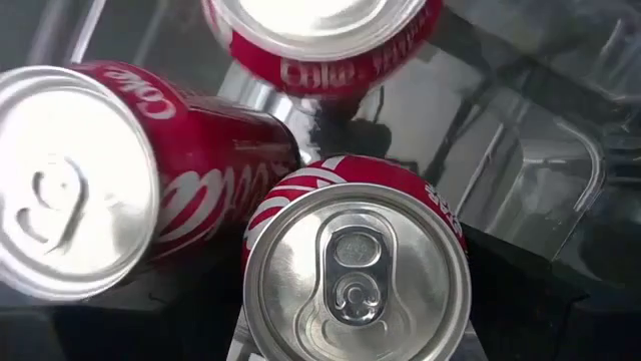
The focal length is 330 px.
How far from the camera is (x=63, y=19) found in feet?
0.635

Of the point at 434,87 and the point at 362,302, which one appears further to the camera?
the point at 434,87

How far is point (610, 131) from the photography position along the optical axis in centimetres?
18.9

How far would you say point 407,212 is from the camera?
0.074 meters

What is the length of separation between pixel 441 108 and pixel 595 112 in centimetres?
9.1

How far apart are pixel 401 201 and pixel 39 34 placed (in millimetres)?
245

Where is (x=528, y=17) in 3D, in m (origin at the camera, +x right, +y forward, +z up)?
(0.115, 0.180, 0.093)

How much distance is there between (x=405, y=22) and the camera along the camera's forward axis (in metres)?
0.067

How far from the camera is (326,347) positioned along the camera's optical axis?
7.8 centimetres

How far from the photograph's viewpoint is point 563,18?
0.179 metres

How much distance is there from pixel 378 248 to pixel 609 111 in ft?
0.656

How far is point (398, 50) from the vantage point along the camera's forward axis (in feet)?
0.235

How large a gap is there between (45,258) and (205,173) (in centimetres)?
4.1

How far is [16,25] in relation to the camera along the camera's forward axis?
7.69 inches

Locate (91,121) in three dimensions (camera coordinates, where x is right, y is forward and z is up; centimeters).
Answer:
(-5.1, 7.0, 1.4)

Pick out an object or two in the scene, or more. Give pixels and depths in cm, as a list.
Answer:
- upright red can [356,266]: 7.5 cm

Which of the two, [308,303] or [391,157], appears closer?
[308,303]
